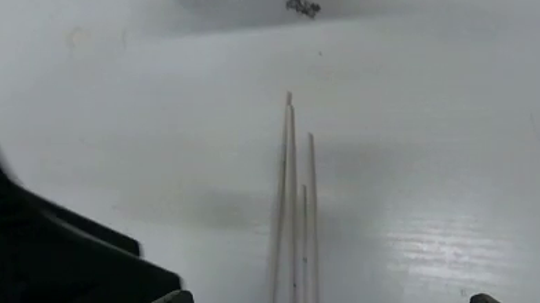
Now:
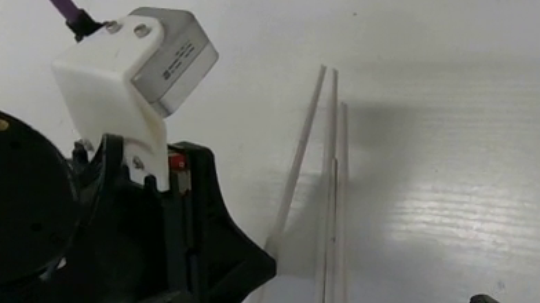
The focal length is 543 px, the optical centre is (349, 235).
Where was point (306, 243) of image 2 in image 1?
[281, 265]
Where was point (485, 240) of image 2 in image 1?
[447, 252]
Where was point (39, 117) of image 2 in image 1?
[21, 159]
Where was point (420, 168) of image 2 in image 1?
[385, 190]
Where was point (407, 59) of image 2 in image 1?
[368, 92]
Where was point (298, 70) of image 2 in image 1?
[269, 106]
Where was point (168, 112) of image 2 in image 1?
moved
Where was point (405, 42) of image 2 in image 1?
[367, 76]
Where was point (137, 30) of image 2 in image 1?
moved
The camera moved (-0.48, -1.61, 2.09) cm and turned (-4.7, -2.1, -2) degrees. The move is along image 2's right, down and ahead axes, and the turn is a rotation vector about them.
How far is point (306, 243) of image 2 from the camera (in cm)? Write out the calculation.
Same point in image 1: (281, 265)
Lens distortion: small
Corrected for the turn = (281, 265) rotated by (4.7, 2.1, 2) degrees = (301, 218)
Parallax in y = 218 - 243 = -25 px
Pixels from centre = 218 - 235 = -17 px
Depth = (focal length · move down - pixels from centre · move ahead) / parallax = (543 · (-1.61) - (-17) · 2.09) / (-25) = (-874.23 - (-35.53)) / (-25) = -838.7 / (-25) = 33.5 cm
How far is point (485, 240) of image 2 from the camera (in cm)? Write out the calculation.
Same point in image 1: (447, 252)
Lens distortion: small
Corrected for the turn = (447, 252) rotated by (4.7, 2.1, 2) degrees = (468, 211)
Parallax in y = 211 - 240 = -29 px
Pixels from centre = 211 - 235 = -24 px
Depth = (focal length · move down - pixels from centre · move ahead) / parallax = (543 · (-1.61) - (-24) · 2.09) / (-29) = (-874.23 - (-50.16)) / (-29) = -824.07 / (-29) = 28.4 cm
